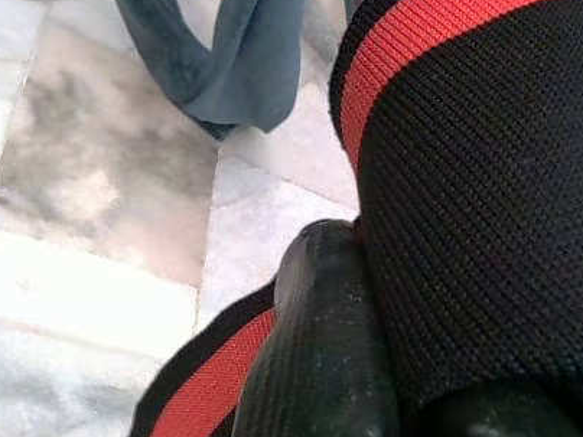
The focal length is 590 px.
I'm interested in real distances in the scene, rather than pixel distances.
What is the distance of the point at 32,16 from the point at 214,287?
54.4 centimetres

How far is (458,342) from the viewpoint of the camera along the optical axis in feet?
0.18

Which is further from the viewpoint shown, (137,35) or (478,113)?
(137,35)

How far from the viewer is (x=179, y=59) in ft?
2.93

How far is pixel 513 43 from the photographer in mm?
70

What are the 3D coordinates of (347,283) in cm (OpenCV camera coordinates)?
(0.7, 0.8, 7.0)

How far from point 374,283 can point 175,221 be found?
879 mm

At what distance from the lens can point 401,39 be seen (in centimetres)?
7.7

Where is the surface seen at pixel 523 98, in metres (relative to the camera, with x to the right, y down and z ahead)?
(0.027, -0.014, 0.066)

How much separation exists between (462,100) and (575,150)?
14 mm

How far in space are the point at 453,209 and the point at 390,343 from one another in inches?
0.63

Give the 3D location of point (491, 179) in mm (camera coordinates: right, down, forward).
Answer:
(22, -4, 62)

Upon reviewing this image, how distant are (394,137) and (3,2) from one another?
43.22 inches

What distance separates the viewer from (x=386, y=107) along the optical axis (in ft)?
0.25

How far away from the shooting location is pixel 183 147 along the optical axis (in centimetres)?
97.1

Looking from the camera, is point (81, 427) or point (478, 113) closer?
point (478, 113)

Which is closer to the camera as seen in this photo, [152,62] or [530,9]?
[530,9]

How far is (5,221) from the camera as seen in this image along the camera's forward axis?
2.894ft

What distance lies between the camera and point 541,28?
70 mm

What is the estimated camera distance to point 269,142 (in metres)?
1.02
